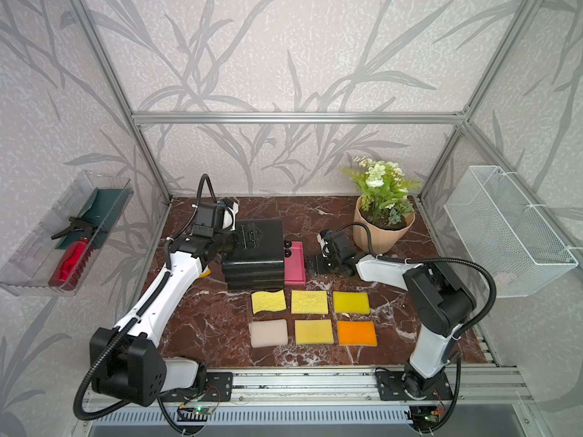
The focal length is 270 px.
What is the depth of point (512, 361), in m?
0.795
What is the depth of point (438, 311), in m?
0.489
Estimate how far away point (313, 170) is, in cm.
117.3
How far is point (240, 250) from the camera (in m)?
0.720
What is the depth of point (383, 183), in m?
0.852
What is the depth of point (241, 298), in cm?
92.3
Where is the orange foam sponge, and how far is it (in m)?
(351, 333), 0.842 m
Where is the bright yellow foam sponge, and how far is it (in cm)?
(357, 303), 90.1 cm
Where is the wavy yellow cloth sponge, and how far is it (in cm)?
(261, 300), 89.4 cm
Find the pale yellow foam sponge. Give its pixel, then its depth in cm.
(307, 331), 83.3 cm
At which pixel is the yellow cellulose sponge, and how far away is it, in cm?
(302, 302), 90.1 cm
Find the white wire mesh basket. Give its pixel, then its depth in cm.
(515, 247), 63.6 cm
